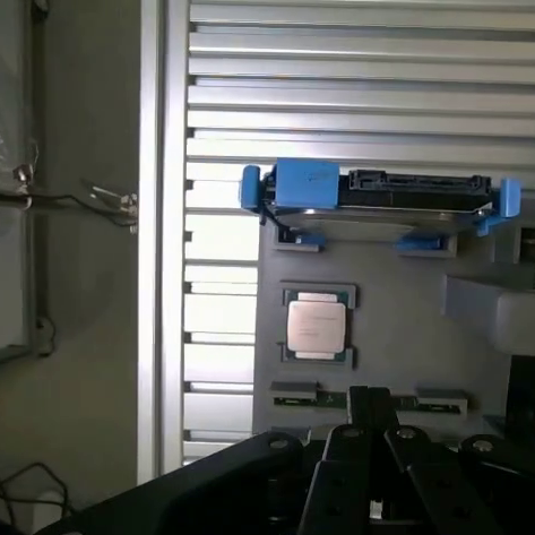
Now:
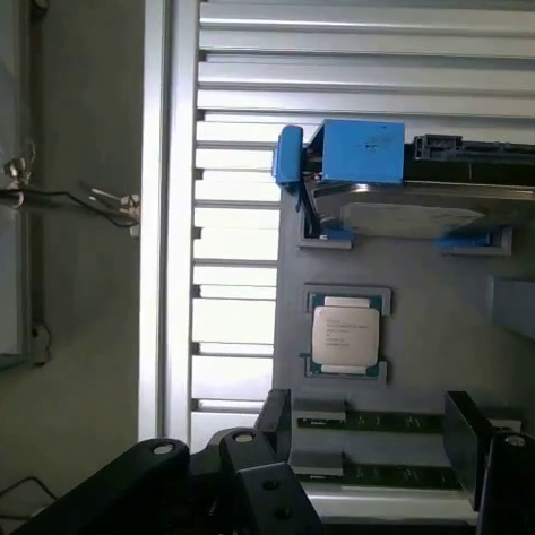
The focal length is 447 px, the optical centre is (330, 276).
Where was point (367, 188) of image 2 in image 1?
[312, 211]
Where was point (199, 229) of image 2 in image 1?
[190, 233]
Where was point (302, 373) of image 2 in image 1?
[279, 359]
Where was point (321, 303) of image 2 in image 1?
[295, 298]
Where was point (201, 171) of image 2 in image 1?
[192, 182]
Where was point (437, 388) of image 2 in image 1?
[397, 371]
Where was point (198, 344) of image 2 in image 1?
[190, 334]
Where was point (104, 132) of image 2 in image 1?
[104, 132]
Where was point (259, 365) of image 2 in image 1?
[243, 352]
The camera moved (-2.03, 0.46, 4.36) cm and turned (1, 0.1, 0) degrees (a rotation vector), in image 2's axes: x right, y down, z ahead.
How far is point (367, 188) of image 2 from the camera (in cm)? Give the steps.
In image 1: (312, 211)
Lens distortion: small
Without the rotation = (312, 211) rotated by (-1, -0.1, 0) degrees = (311, 219)
Disparity in x = 311 - 367 = -56 px
Pixels from centre = 311 - 330 = -19 px
Depth = (focal length × move right - pixels from centre × move ahead) / disparity = (447 × (-2.03) - (-19) × 4.36) / (-56) = (-907.41 - (-82.84)) / (-56) = -824.57 / (-56) = 14.7 cm
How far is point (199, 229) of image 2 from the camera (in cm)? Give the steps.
In image 1: (190, 233)
Lens distortion: small
Without the rotation = (190, 233) rotated by (-1, -0.1, 0) degrees = (189, 241)
Disparity in y = 241 - 229 = 12 px
Pixels from centre = 241 - 276 = -35 px
Depth = (focal length × move down - pixels from centre × move ahead) / disparity = (447 × 0.46 - (-35) × 4.36) / 12 = (205.62 - (-152.6)) / 12 = 358.22 / 12 = 29.9 cm
